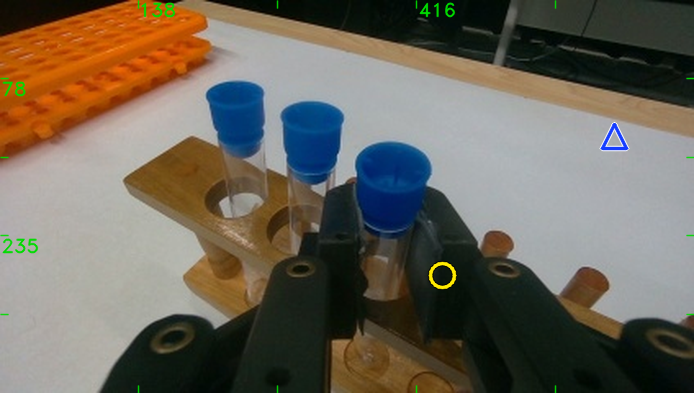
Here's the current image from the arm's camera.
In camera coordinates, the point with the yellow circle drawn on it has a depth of 7.4 centimeters.
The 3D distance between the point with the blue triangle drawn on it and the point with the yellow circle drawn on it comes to 30.4 centimeters.
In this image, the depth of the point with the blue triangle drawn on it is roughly 29.1 centimeters.
